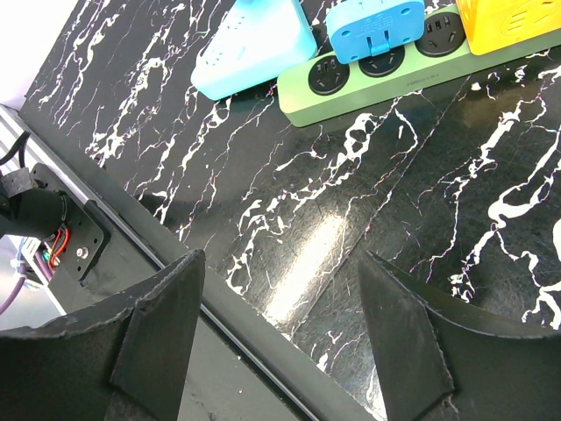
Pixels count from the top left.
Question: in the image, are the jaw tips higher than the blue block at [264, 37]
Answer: No.

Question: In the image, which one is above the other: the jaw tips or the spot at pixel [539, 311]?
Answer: The jaw tips.

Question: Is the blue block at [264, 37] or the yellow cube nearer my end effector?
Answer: The yellow cube.

